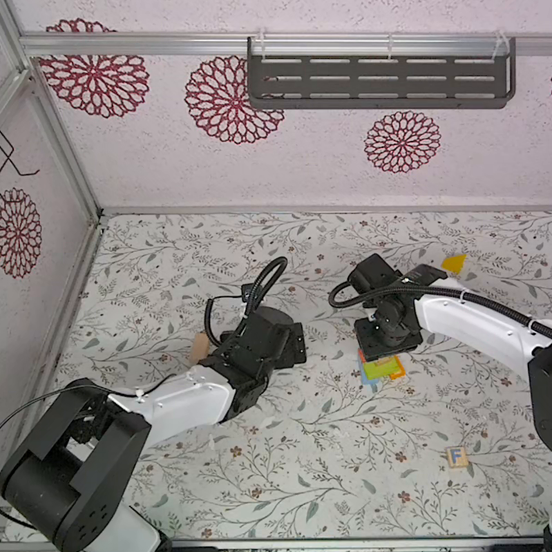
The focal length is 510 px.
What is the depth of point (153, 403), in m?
0.522
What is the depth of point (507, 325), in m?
0.567
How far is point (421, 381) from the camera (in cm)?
96.5
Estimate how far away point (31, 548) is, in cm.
79.0
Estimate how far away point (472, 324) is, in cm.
59.4
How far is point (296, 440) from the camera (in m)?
0.889
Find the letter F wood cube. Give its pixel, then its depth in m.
(457, 457), 0.857 m
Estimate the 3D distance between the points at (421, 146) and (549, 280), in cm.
40.7
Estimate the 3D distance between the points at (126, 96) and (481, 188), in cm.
83.5
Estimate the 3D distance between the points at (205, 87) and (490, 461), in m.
0.875
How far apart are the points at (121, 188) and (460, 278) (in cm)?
81.5
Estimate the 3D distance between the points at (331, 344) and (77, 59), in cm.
73.6
